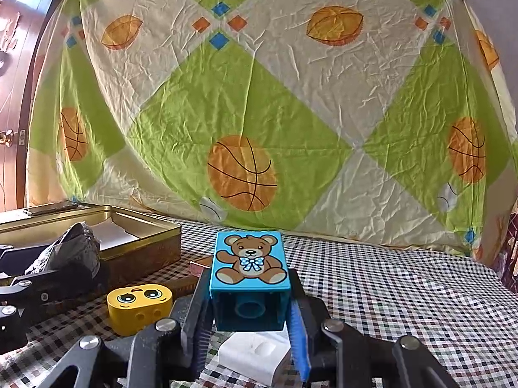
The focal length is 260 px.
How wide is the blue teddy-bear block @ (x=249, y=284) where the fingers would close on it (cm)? ~3.1cm.
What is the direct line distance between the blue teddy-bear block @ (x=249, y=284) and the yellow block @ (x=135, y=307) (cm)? ~14.2cm.
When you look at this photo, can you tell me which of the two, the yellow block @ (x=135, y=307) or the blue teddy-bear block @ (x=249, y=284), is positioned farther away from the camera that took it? The yellow block.
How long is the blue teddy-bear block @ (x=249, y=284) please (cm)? ~4.6cm.
